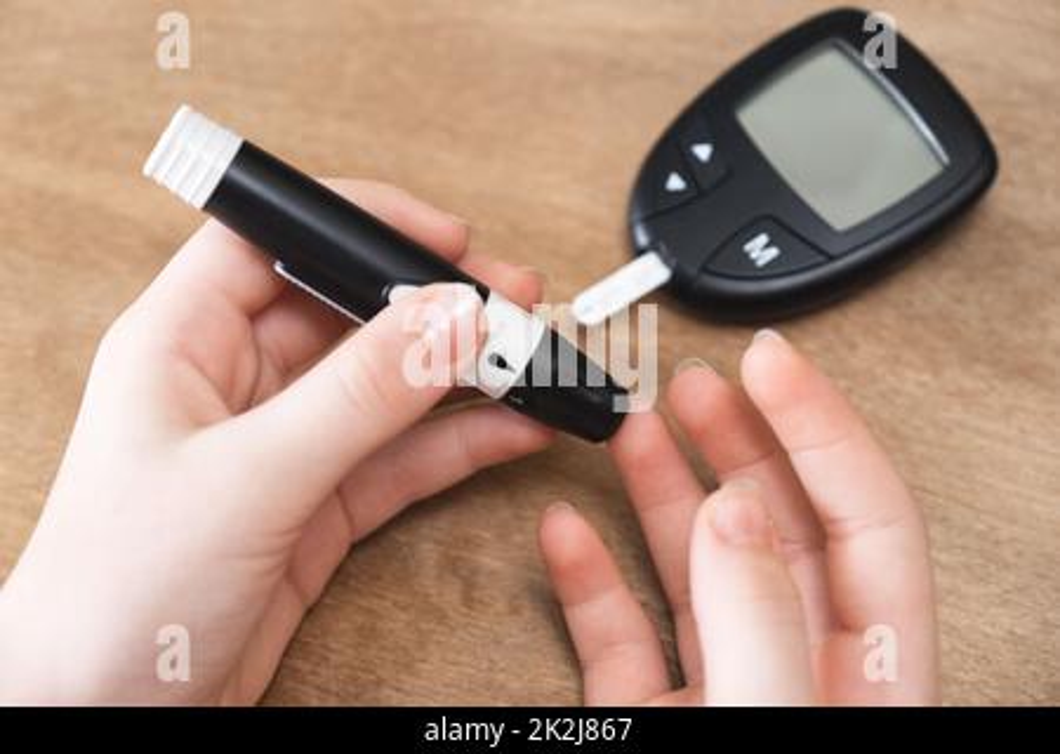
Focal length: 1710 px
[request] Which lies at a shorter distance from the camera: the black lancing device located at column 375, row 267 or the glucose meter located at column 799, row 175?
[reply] black lancing device
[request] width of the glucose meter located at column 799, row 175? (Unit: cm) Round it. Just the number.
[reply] 5
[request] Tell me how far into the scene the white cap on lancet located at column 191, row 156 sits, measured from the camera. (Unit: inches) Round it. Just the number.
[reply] 12
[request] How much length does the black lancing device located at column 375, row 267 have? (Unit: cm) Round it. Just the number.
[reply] 10
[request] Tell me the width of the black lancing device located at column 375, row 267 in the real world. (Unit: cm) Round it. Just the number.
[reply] 2
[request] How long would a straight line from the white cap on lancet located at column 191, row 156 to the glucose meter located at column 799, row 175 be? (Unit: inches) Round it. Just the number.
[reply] 5
